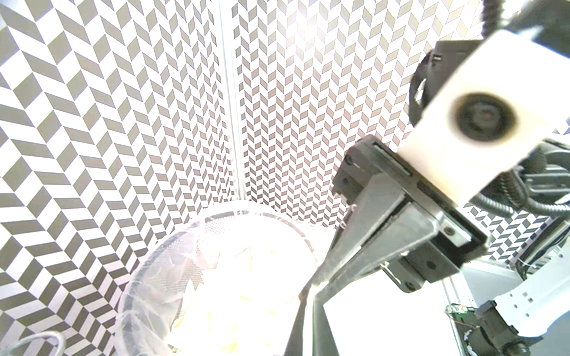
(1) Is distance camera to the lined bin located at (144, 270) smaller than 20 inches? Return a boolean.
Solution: true
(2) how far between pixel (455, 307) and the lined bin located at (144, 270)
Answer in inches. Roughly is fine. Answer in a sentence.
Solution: I get 27 inches.
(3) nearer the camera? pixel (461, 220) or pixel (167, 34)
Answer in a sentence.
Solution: Pixel (461, 220) is in front.
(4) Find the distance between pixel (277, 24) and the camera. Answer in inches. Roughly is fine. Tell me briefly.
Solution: About 19 inches.
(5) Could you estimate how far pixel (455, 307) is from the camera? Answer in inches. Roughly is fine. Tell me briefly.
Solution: Somewhere near 21 inches.
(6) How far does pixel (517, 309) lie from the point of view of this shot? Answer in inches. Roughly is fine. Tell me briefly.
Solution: Roughly 14 inches from the viewpoint.
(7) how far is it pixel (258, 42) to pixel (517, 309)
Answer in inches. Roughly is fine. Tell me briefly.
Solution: Straight line: 30 inches.
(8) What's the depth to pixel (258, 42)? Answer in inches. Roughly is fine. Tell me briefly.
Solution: Approximately 20 inches.
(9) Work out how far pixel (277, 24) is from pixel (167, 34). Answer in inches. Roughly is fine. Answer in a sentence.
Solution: My estimate is 10 inches.
